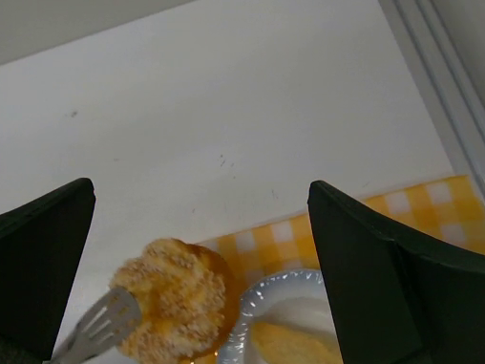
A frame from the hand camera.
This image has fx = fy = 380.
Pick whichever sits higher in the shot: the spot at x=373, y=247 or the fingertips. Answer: The fingertips
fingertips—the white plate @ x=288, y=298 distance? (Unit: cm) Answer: Roughly 35.7 centimetres
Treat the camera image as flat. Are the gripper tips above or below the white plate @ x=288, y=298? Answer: Above
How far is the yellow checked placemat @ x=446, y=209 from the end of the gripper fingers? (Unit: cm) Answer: Roughly 42.1 centimetres
